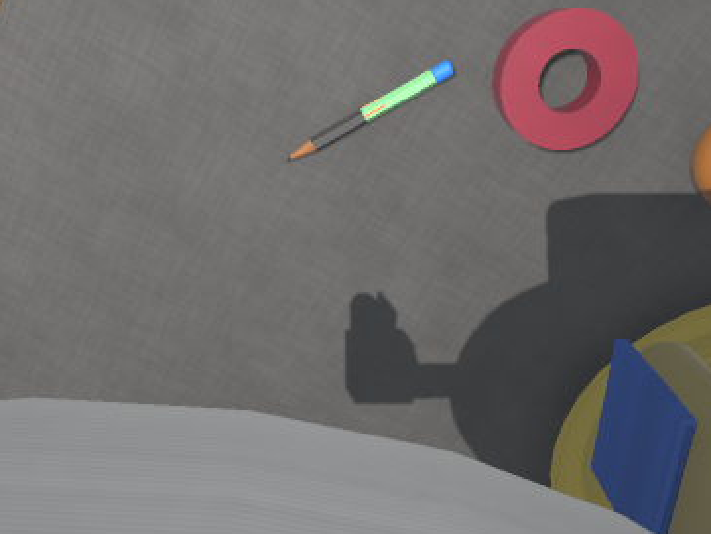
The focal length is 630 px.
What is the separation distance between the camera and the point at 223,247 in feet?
1.243

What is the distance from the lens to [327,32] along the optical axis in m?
0.334

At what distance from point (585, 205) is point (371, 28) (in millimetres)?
161

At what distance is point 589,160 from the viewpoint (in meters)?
0.365

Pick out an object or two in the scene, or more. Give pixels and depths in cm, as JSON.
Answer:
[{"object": "pencil", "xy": [375, 109], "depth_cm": 34.3}]

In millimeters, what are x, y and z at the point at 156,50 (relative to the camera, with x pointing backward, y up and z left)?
(-335, 115, 105)

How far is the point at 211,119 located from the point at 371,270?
128 millimetres

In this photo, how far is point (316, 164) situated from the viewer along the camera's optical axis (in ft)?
1.185

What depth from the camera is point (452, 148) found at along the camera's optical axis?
1.181 feet

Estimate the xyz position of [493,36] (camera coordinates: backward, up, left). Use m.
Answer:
(-0.338, 0.122, -0.073)

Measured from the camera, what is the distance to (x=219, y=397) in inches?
16.53

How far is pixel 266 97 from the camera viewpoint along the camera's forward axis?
13.63 inches

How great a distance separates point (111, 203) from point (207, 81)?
3.63 inches

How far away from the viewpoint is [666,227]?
0.382 m
